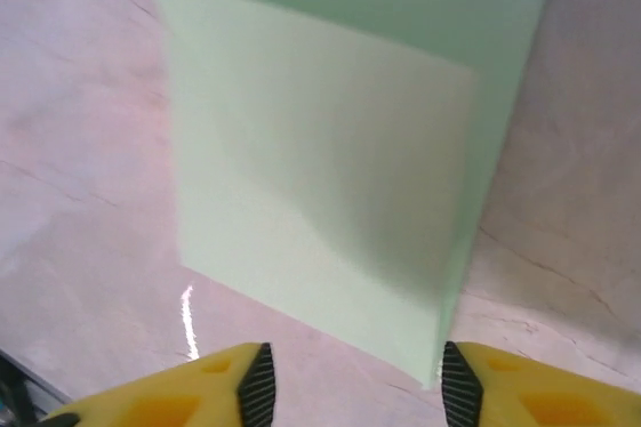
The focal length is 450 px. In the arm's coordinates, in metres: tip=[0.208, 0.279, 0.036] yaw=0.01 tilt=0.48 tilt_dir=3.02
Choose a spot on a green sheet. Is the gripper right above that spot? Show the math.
Green sheet: pixel (347, 56)
Spot straight below the gripper: (410, 288)
Offset right in the picture ~ -0.016 m
Offset up in the picture ~ 0.058 m
Picture right, in the arm's axes = (cos(yaw), sin(yaw)) = (cos(0.01), sin(0.01)) = (1.000, 0.010)
Picture up, in the arm's axes = (-sin(yaw), cos(yaw)) = (-0.010, 1.000)
Move = offset right * picture right + offset up * picture up = -0.016 * (1.000, 0.010) + 0.058 * (-0.010, 1.000) = (-0.017, 0.058) m
New position = tip + move = (0.208, 0.279) + (-0.017, 0.058) = (0.191, 0.337) m
Length of the move = sqrt((-0.017)**2 + 0.058**2) = 0.060 m
Lined up (within 0.02 m)? 0.060 >= 0.02, so no
